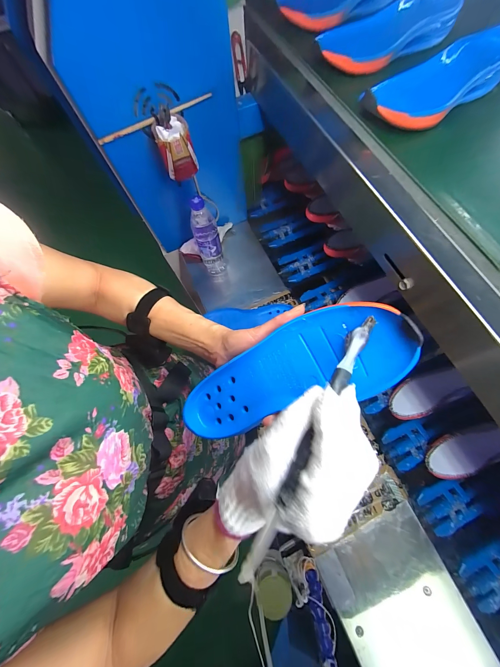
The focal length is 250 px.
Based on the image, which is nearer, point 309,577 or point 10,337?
point 10,337

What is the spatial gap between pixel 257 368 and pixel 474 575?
0.702 meters

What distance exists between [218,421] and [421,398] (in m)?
0.529

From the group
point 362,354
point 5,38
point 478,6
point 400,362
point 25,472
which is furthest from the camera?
point 5,38

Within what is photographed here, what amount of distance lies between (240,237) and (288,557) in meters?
0.846

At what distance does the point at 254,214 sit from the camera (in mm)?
843

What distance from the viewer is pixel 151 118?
1.517ft

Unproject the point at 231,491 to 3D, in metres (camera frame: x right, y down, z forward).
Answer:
(-0.016, 0.139, 0.222)

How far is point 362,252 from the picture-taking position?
0.655 m

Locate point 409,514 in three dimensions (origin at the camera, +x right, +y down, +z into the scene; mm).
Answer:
(341, 387, 535)

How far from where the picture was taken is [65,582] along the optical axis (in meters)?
0.168

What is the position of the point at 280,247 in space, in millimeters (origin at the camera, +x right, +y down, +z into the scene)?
(96, -273, 794)

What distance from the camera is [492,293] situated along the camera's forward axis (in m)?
0.277

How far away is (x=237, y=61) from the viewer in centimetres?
47.3

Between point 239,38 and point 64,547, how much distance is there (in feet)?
2.380

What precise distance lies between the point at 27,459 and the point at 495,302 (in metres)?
0.440

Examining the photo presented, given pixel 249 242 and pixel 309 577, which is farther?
pixel 249 242

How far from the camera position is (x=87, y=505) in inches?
7.41

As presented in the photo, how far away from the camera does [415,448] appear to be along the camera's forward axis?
598 mm

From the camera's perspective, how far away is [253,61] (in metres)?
0.487

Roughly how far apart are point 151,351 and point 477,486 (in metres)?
0.823

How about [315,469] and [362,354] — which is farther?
[362,354]

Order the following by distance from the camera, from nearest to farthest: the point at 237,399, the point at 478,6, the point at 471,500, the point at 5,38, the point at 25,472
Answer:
the point at 25,472
the point at 237,399
the point at 478,6
the point at 471,500
the point at 5,38
